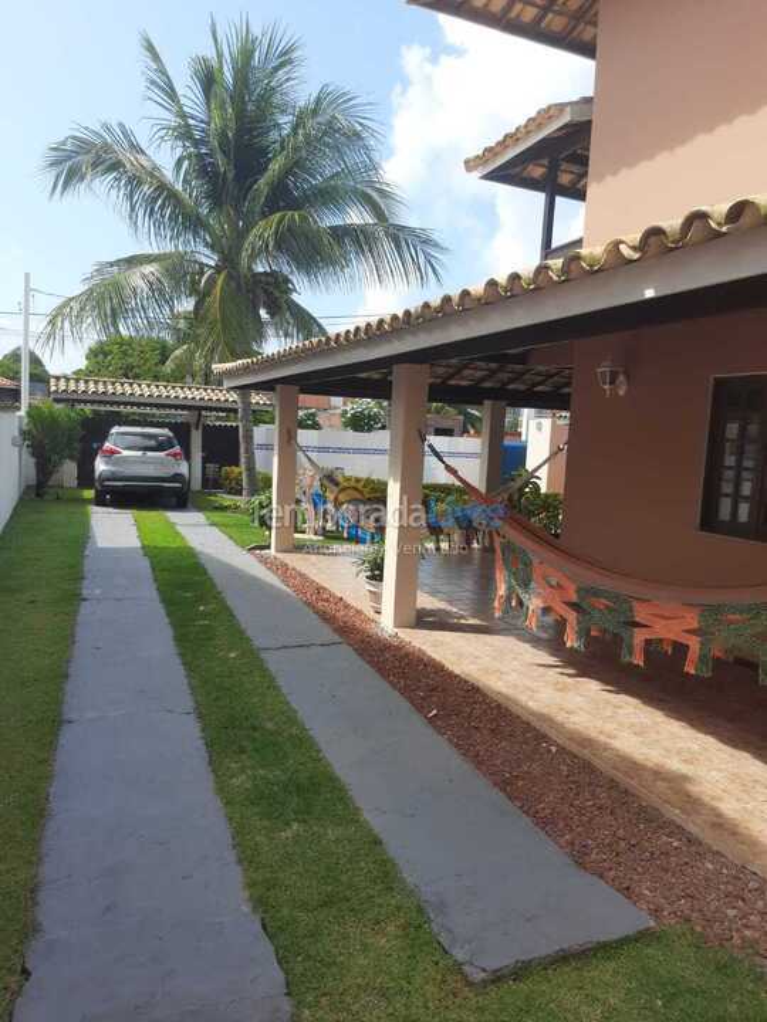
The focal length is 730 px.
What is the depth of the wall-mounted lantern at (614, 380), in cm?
602.7
